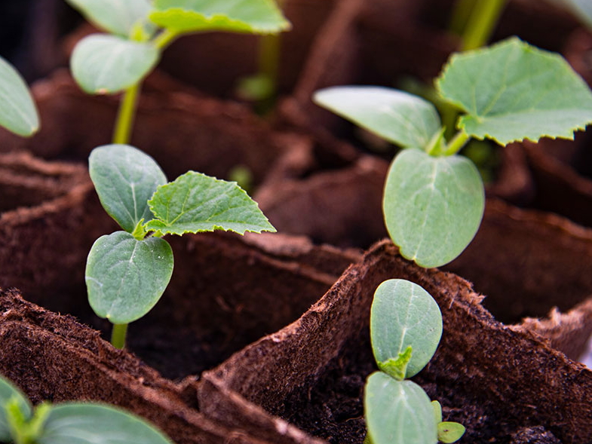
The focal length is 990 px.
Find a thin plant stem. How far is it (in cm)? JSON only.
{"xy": [126, 114], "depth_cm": 43.0}
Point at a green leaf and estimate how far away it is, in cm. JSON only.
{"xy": [204, 207], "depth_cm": 32.5}
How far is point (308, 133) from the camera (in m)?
0.511
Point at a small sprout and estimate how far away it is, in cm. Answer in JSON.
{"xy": [145, 225], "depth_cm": 31.9}
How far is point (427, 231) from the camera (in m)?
0.345
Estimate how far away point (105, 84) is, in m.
0.372
